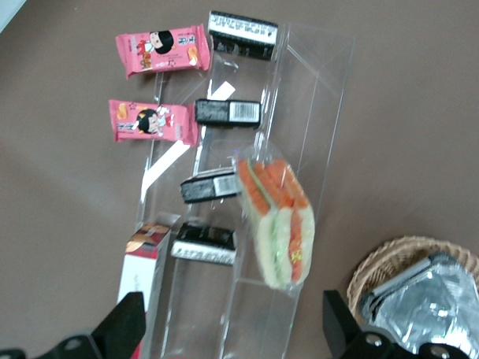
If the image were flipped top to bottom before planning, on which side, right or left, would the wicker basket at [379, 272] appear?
Right.
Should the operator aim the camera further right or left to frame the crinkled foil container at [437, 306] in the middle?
Right.
